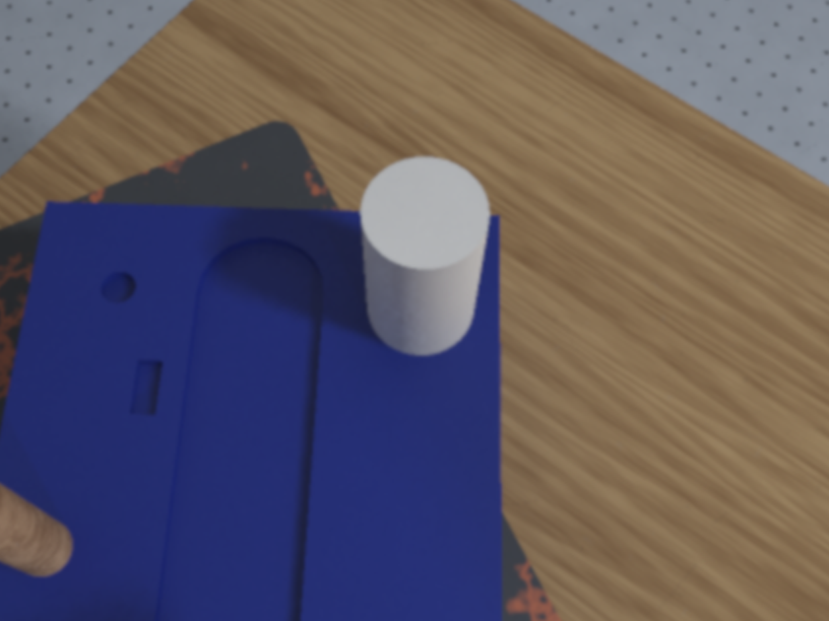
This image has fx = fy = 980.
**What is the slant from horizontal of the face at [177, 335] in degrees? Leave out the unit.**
0

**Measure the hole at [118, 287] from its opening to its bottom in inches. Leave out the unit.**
0.2

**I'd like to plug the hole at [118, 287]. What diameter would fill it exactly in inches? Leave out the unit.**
0.5

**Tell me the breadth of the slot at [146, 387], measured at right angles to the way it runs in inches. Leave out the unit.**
0.3

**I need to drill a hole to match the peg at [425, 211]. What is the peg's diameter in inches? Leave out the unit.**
1.5

